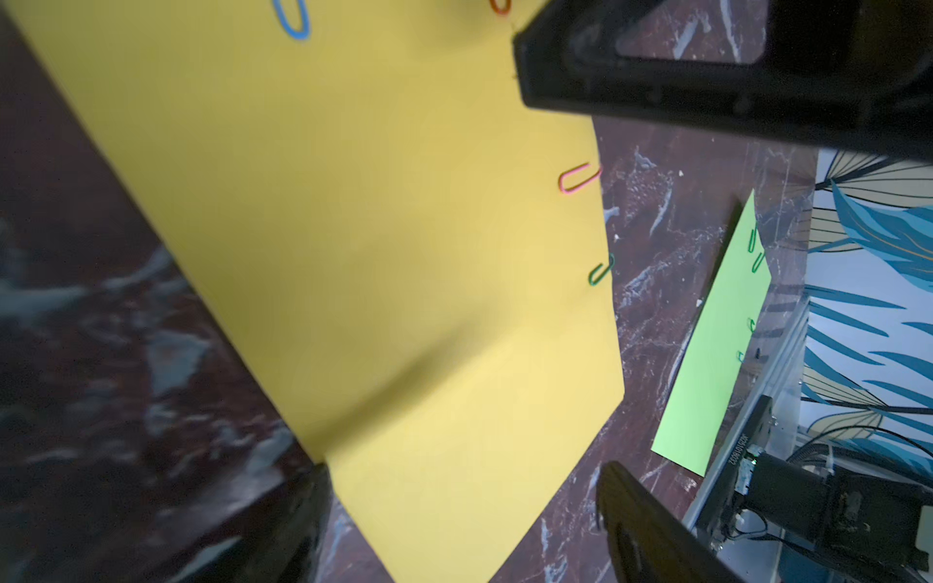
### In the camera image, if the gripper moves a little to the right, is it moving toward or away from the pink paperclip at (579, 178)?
Toward.

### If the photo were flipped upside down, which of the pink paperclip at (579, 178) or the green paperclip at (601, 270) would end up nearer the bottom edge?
The pink paperclip.

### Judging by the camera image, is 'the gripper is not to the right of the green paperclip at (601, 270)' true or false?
True.

